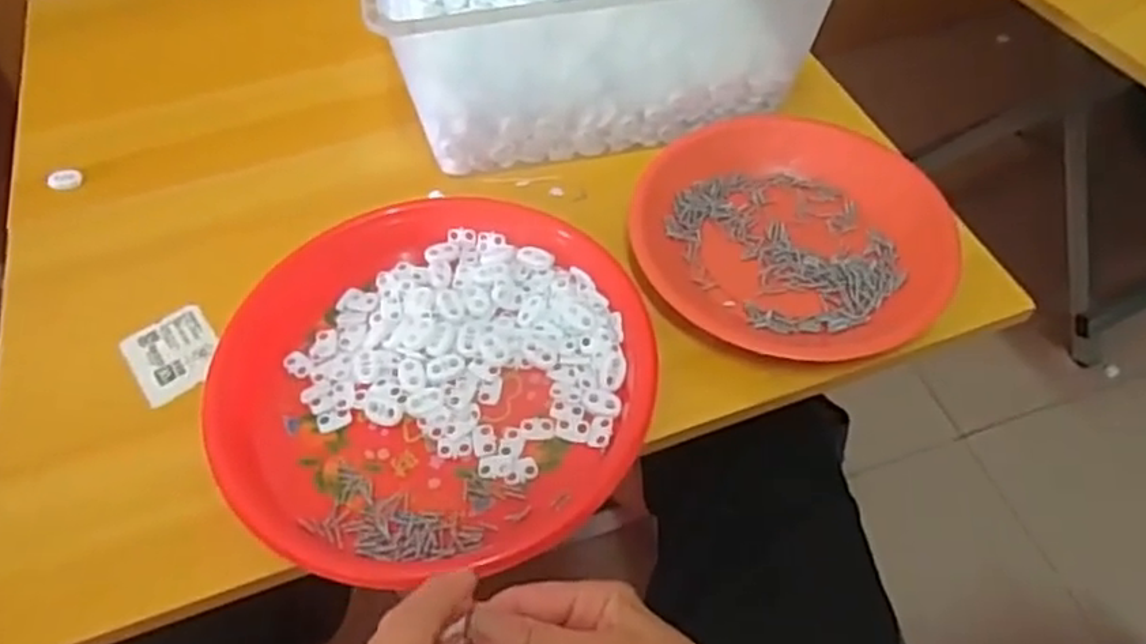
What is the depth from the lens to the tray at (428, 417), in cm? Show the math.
Edges: (201, 394), (658, 394)
Real size across the line of sight ≈ 26.5 cm
Apparent size = 658 - 201 = 457 px
Focal length ≈ 850 px
Depth = focal length * real size / apparent size = 850 * 26.5 / 457 = 49.3 cm
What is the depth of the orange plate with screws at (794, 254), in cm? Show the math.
Edges: (629, 241), (961, 241)
Real size across the line of sight ≈ 21.0 cm
Apparent size = 961 - 629 = 332 px
Depth = focal length * real size / apparent size = 850 * 21.0 / 332 = 53.8 cm
